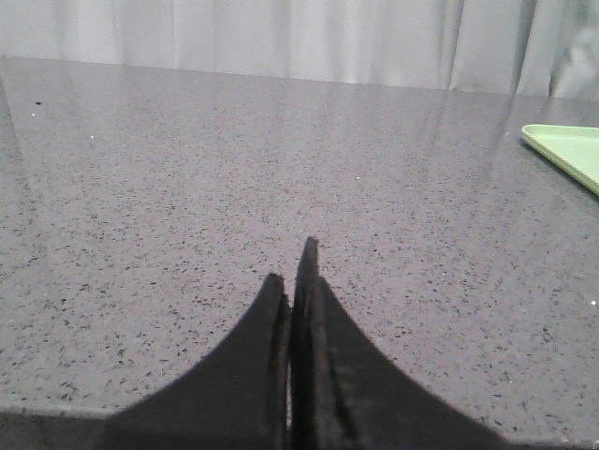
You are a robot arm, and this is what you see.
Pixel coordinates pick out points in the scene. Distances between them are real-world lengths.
**So how far is pixel column 374, row 30 from pixel column 402, row 307?**
Around 23.2 in

**How far into the scene is pixel column 402, row 307, counting from the camera?**
Around 9.5 in

**How do pixel column 374, row 30 and pixel column 284, row 349 compare, which is closer to the camera?**
Pixel column 284, row 349

